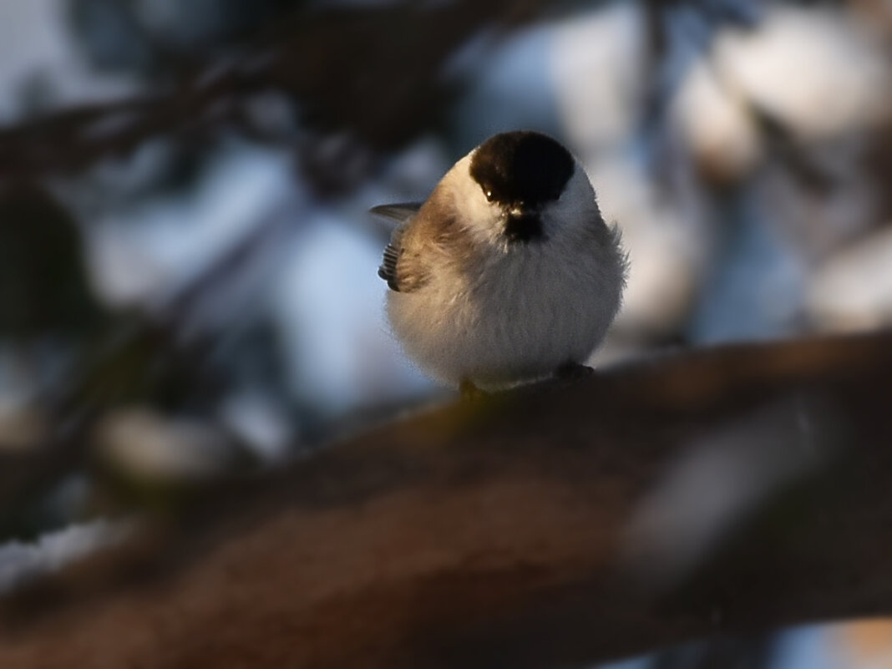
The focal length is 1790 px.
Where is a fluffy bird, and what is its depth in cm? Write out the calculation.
Pixel: (504, 266)
Endpoints: (443, 381), (566, 149)
Size in the image = sqrt((566 - 443)^2 + (381 - 149)^2) = 263 px
Actual size: about 5.2 cm
Depth = focal length * actual size / size in the image = 1790 * 5.2 / 263 = 35.4 cm
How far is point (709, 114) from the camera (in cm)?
48.8
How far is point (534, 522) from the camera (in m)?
0.319
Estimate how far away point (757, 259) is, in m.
0.478
